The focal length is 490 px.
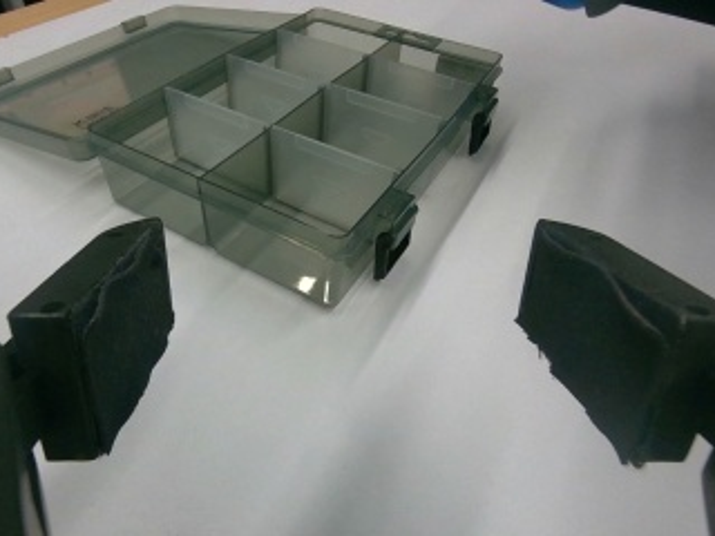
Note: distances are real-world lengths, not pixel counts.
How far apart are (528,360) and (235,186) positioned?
0.140 metres

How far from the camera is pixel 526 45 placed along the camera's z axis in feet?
1.410

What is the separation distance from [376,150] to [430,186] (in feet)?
0.117

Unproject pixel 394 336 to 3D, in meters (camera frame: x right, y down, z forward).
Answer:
(0.014, 0.027, 0.194)

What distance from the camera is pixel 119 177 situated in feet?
0.701

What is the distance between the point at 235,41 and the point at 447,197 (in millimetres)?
237

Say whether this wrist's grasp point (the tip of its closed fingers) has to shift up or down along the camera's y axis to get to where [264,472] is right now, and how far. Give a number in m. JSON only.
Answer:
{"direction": "down", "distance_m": 0.069}

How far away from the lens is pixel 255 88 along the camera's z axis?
0.265m

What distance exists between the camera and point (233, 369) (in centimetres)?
17.5

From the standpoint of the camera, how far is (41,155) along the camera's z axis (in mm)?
252

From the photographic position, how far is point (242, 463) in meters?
0.152

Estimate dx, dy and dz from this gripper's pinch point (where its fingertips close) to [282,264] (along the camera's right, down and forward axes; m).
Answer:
(-0.025, 0.003, 0.088)

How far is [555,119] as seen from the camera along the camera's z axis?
337 mm

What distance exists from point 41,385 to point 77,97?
296 mm

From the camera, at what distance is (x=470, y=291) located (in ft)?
0.707

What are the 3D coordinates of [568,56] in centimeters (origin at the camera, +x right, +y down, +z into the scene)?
(17.4, -17.5, 41.8)

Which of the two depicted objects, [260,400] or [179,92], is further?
[179,92]

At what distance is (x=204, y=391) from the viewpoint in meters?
0.167

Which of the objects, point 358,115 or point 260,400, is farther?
point 358,115

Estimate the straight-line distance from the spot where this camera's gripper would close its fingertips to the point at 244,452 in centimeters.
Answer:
8.5

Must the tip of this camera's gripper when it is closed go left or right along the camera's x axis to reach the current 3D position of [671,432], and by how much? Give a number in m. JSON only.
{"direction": "right", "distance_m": 0.052}

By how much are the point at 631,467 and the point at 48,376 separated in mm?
175

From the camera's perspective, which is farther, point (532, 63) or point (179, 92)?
point (532, 63)

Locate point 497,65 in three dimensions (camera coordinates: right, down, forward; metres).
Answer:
(0.078, -0.114, 0.282)

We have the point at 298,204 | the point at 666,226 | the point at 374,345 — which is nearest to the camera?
the point at 374,345

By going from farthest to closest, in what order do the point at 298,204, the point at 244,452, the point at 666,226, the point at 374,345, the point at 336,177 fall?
the point at 666,226 > the point at 298,204 > the point at 336,177 > the point at 374,345 > the point at 244,452

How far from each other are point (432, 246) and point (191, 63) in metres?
0.239
